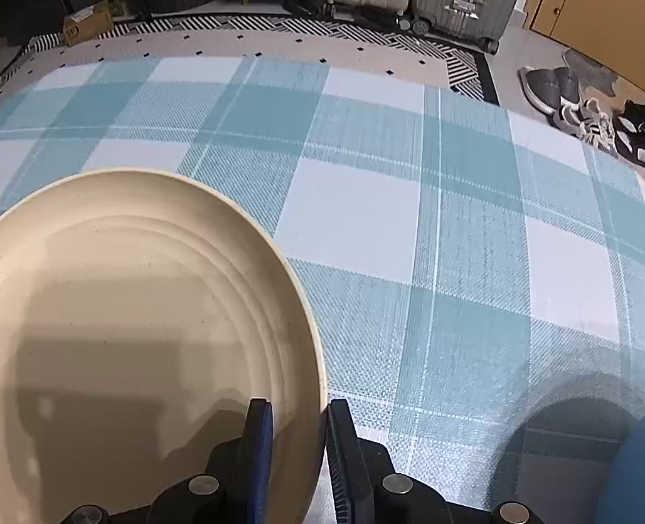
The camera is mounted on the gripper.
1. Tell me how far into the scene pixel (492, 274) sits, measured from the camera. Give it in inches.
8.5 inches.
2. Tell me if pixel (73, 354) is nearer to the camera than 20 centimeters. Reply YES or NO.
YES.
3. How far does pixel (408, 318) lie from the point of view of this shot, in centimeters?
19.9 centimeters.
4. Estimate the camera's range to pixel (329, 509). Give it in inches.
5.9 inches.
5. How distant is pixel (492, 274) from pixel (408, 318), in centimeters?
6.4 centimeters.
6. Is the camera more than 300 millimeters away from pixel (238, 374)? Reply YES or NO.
NO.
